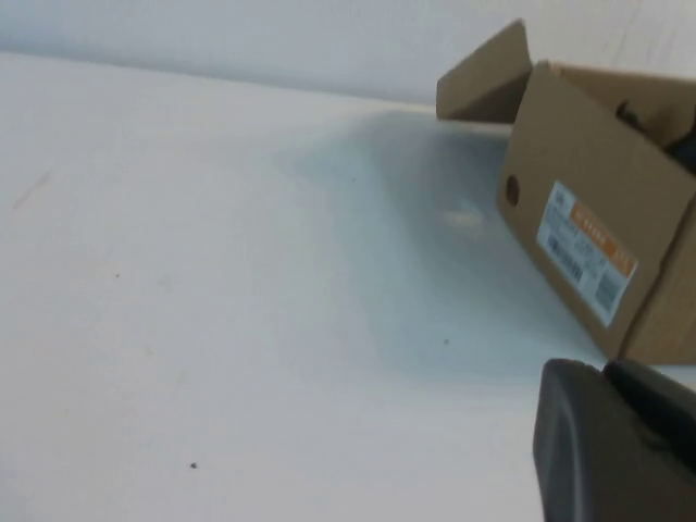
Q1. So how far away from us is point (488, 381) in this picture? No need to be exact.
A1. 37 cm.

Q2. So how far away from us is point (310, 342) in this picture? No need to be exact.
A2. 37 cm.

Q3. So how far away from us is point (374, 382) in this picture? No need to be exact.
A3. 35 cm.

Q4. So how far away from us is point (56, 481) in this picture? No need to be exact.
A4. 28 cm.

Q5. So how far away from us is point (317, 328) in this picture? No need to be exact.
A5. 39 cm.

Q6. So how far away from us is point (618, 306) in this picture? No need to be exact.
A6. 38 cm.

